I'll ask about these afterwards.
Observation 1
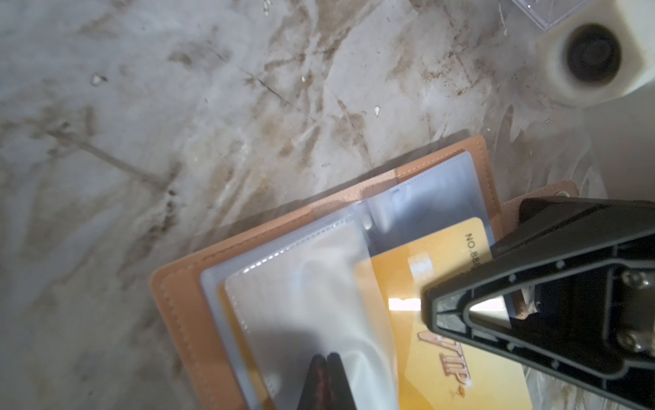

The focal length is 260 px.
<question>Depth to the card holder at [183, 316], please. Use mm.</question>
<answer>85</answer>
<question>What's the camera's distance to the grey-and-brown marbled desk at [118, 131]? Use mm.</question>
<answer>83</answer>
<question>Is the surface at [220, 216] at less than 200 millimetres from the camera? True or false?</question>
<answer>True</answer>
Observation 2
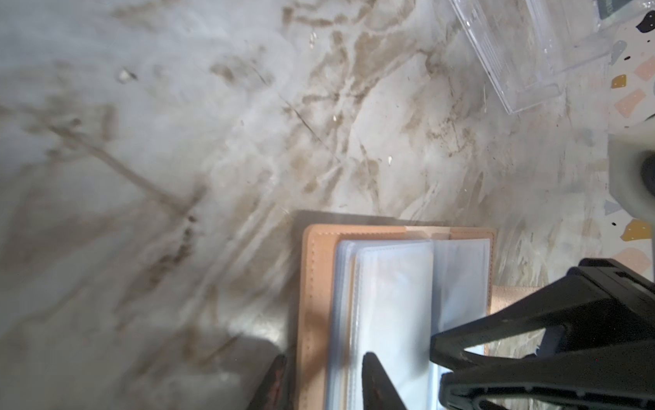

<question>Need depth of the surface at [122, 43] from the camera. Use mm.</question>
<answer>68</answer>
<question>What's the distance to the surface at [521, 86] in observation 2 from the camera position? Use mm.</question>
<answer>223</answer>
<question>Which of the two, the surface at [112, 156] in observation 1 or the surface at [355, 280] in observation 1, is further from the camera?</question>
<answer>surface at [355, 280] in observation 1</answer>
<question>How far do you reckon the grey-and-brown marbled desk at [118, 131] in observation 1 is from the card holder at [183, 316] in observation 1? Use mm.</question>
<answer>59</answer>
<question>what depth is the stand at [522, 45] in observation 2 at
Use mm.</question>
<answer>224</answer>
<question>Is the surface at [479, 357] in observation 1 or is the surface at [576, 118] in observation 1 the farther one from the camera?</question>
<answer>surface at [576, 118] in observation 1</answer>
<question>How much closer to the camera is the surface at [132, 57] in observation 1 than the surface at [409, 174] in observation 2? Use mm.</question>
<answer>52</answer>
